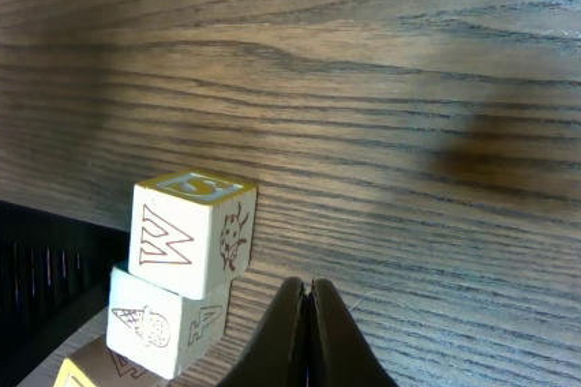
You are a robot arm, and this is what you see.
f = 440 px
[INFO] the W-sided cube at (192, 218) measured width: 38 mm
